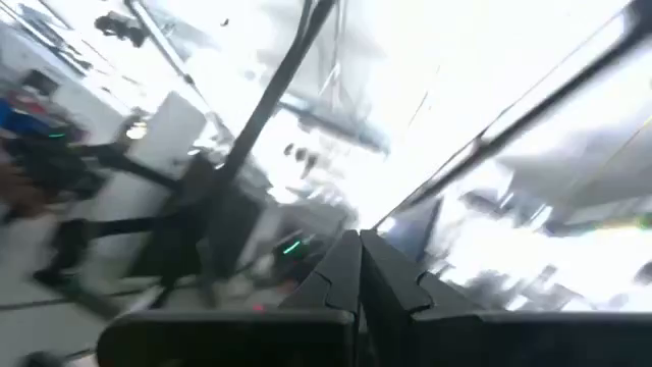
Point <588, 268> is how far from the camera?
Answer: 270.0 centimeters
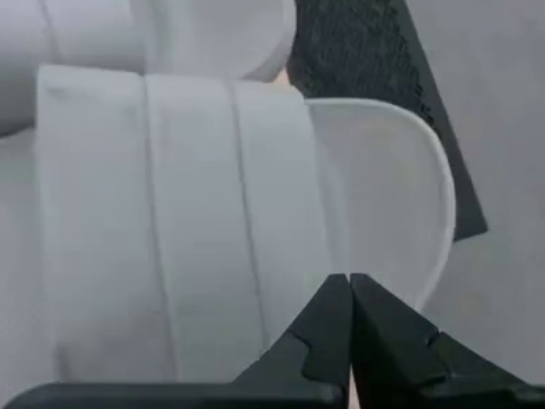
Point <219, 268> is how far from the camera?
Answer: 12.1 centimeters
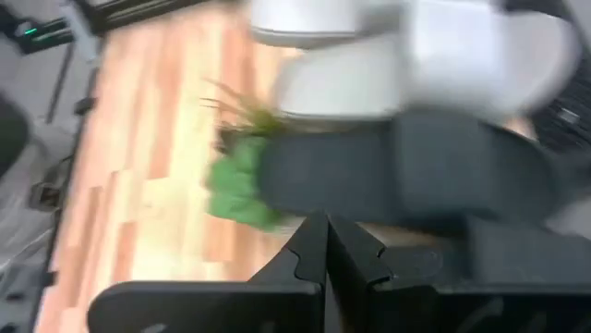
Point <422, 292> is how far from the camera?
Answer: 4.0 centimeters
